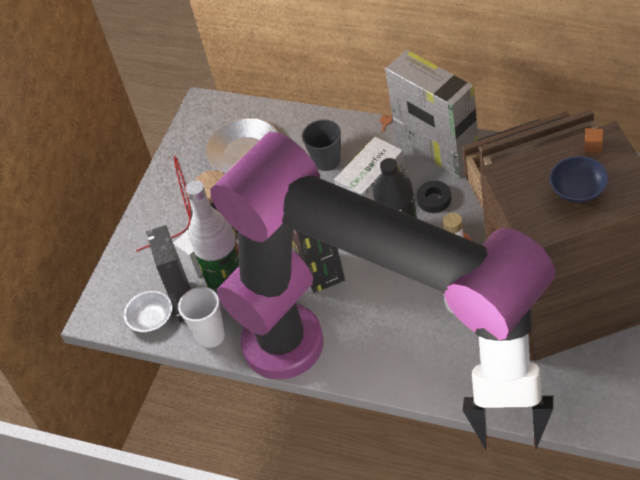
Q: Is the gap between the camera and the cup near (323,143) smaller than 1.7 m? (Y/N)
A: N
Q: Would you say the bowl near (148,311) sits under 1 m away from the camera? (Y/N)
A: N
Q: The spot at pixel (559,305): more than 3 m from the lens or not? (Y/N)
A: N
Q: So which is further, the spot at pixel (449,120) or the spot at pixel (358,438)?
A: spot at pixel (358,438)
